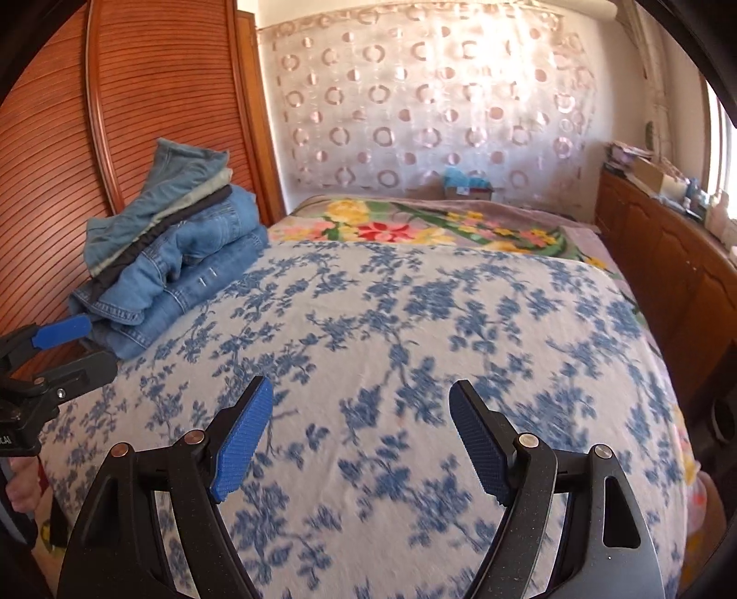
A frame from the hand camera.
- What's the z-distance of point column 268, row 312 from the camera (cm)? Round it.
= 29
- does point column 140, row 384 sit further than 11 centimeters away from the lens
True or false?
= True.
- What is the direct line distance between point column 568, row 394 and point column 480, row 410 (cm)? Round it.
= 14
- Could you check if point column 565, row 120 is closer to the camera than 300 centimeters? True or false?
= True.
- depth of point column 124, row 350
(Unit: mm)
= 227
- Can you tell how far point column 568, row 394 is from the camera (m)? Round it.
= 0.17
